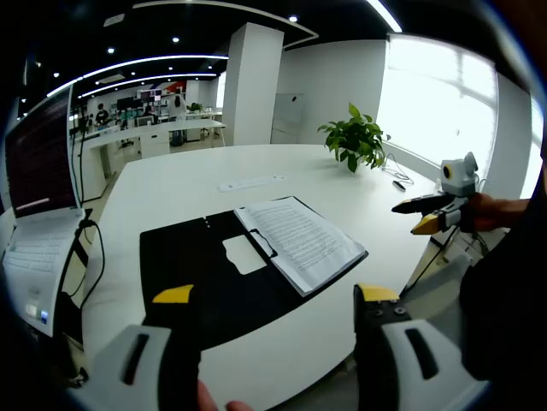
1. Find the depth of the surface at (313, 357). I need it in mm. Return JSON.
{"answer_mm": 195}
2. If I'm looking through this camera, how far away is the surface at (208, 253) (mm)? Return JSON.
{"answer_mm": 355}
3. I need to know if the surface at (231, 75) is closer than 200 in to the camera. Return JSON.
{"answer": true}
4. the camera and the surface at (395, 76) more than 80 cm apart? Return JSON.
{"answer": true}
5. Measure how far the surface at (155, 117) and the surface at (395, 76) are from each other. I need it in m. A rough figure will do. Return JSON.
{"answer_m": 4.48}
